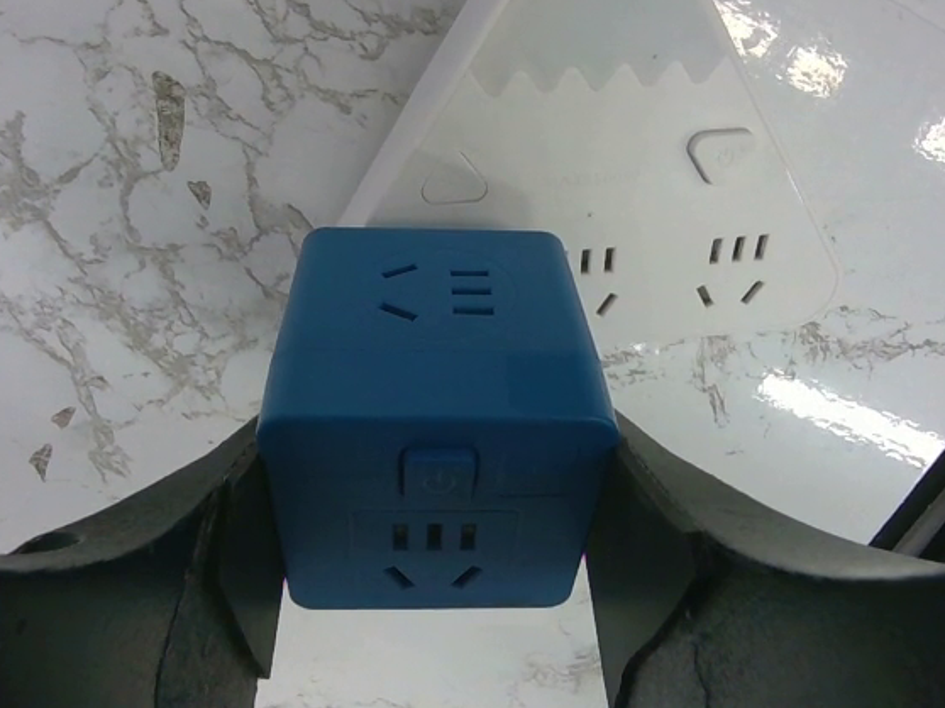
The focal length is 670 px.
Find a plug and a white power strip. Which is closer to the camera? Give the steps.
Plug: at (441, 436), depth ≈ 10.6 cm
White power strip: at (580, 109), depth ≈ 15.4 cm
Depths: 10.6 < 15.4
Closer: plug
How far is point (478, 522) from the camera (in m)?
0.119
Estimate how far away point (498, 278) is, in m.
0.133
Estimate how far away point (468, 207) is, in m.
0.164
